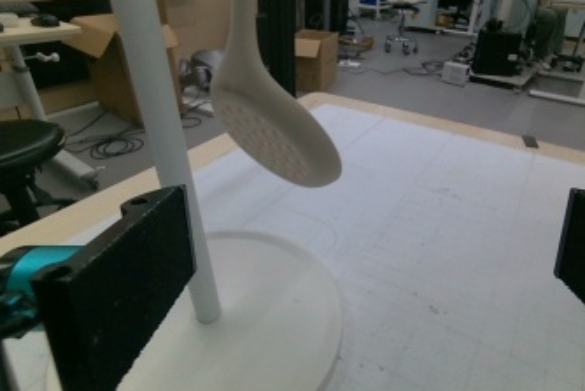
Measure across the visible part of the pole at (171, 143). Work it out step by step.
True span ~ 1.8 cm
Endpoints: (150, 148), (184, 141)
Span in the image = sqrt((184 - 150)**2 + (148 - 141)**2) = 35 px
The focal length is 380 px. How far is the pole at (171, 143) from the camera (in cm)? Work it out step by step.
Depth = focal length * true span / span in the image = 380 * 1.8 / 35 = 19.5 cm
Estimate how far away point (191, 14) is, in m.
2.802
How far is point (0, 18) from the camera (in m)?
1.287
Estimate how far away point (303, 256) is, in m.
0.356
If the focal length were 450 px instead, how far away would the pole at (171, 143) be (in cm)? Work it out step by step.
Depth = focal length * true span / span in the image = 450 * 1.8 / 35 = 23.1 cm
